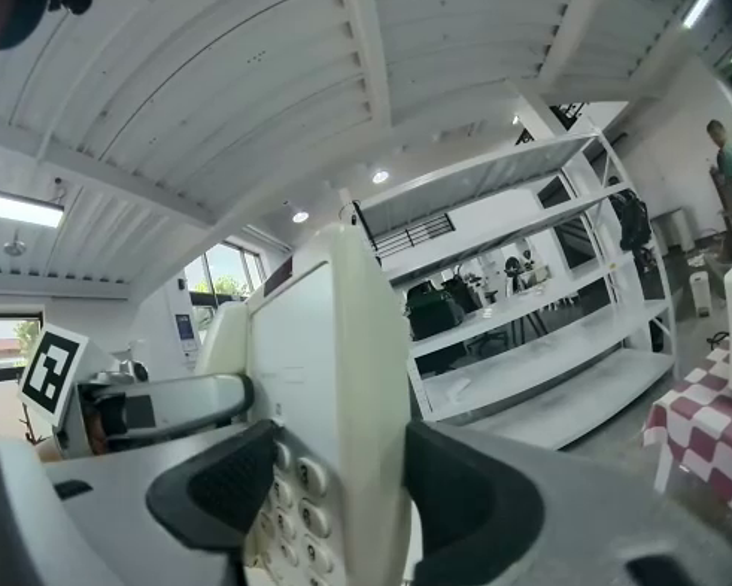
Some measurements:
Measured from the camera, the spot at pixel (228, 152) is one hundred fifty-four centimetres away.
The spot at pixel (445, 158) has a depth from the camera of six hundred twenty-five centimetres.
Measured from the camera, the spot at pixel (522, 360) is one hundred thirty-five centimetres away.
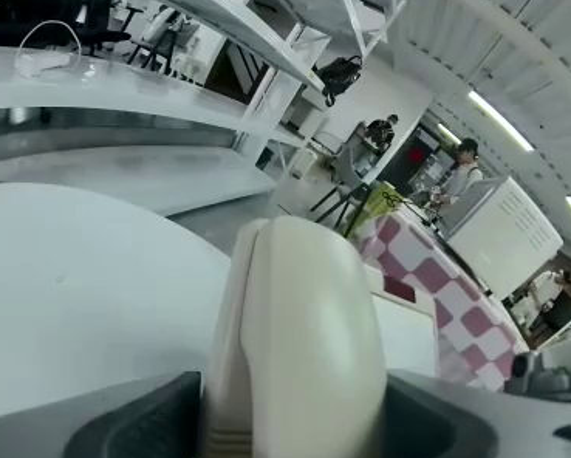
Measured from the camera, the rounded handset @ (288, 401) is five centimetres away.
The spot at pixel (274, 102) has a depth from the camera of one hundred ninety-seven centimetres.
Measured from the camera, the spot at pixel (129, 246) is twenty centimetres away.
